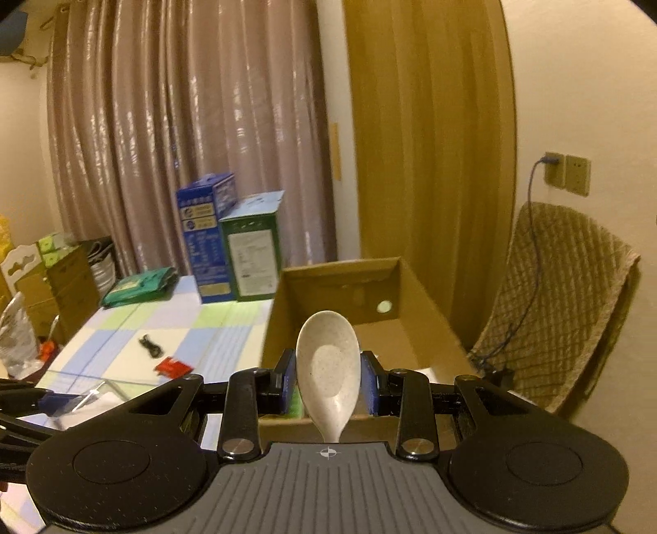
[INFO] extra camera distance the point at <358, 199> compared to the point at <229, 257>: 13.8 cm.
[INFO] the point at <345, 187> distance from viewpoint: 106.5 cm.
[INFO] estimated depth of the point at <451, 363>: 32.2 cm.
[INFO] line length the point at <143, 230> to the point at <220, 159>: 63.2 cm.
